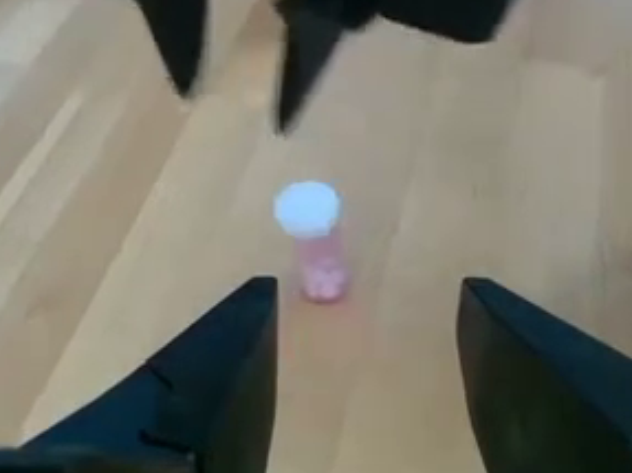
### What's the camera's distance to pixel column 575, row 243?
about 0.346m

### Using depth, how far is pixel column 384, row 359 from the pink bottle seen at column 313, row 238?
about 0.066m

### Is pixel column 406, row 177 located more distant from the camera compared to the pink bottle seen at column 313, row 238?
yes

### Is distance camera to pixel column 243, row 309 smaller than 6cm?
no

